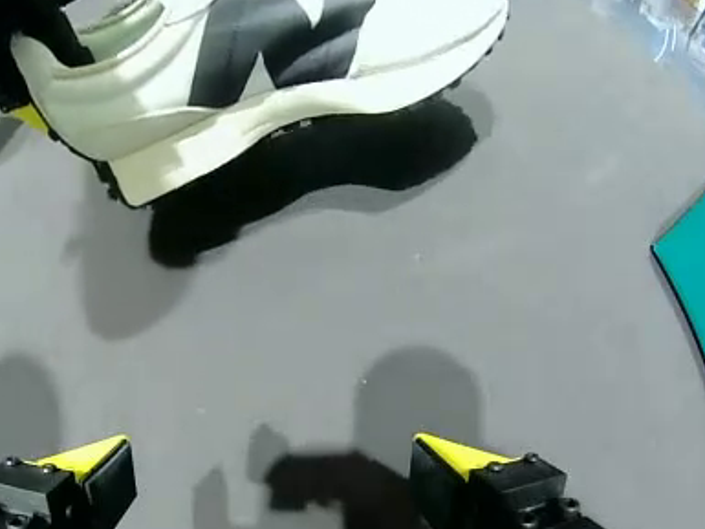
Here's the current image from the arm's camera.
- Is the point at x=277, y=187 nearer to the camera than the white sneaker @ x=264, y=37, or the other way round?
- The white sneaker @ x=264, y=37 is closer.
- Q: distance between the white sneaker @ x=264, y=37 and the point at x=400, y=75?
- Straight line: 7.4 centimeters.
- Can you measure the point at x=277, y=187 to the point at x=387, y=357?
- Around 14.6 centimeters, point to point.
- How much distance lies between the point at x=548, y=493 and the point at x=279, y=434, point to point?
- Just about 16.6 centimeters.
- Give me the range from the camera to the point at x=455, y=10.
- Its depth is about 18.3 centimeters.
